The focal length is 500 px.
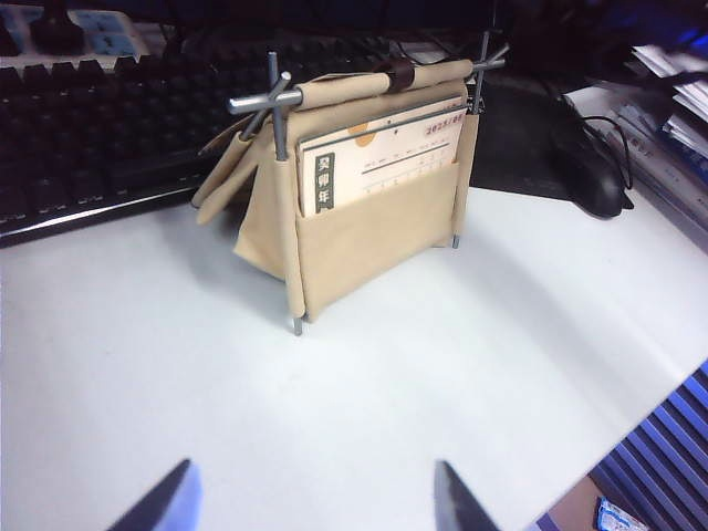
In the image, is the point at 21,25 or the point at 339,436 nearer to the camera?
the point at 339,436

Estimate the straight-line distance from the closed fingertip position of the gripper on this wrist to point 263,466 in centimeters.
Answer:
20.9

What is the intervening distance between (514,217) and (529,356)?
0.580 feet

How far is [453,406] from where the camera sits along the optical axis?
0.35 m

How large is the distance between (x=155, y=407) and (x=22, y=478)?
68 millimetres

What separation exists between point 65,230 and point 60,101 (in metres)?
0.10

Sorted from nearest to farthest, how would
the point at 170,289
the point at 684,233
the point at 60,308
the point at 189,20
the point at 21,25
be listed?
1. the point at 60,308
2. the point at 170,289
3. the point at 21,25
4. the point at 189,20
5. the point at 684,233

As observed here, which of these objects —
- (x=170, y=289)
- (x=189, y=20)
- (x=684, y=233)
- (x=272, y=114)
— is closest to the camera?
(x=272, y=114)

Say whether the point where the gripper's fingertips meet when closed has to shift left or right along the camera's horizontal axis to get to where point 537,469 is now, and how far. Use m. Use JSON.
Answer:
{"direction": "right", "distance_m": 0.126}

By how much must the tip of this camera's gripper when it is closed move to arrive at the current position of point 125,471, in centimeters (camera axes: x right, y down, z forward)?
(-11.3, 6.8, 16.6)

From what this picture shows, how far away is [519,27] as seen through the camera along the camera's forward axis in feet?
2.15

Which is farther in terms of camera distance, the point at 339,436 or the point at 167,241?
the point at 167,241

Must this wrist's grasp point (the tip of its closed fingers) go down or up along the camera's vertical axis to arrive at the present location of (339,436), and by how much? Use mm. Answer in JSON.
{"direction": "down", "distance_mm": 66}

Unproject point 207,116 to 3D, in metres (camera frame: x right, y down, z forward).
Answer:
(-0.128, -0.123, 0.414)

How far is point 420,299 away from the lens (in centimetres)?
40.7

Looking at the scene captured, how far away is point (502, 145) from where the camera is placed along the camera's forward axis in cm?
60.3

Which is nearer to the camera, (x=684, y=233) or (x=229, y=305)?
(x=229, y=305)

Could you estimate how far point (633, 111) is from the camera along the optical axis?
678mm

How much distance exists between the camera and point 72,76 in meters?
0.39

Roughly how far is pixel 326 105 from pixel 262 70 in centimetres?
22.0

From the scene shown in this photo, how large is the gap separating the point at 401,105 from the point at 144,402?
0.794 feet

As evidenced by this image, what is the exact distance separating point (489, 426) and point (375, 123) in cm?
21.9

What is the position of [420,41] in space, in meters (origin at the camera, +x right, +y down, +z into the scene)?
(0.079, -0.312, 0.697)

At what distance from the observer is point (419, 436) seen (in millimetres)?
326

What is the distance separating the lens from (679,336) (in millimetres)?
484

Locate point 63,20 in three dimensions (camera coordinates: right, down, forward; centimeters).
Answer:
(-24.2, -19.9, 40.6)

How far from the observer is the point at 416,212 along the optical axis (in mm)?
398
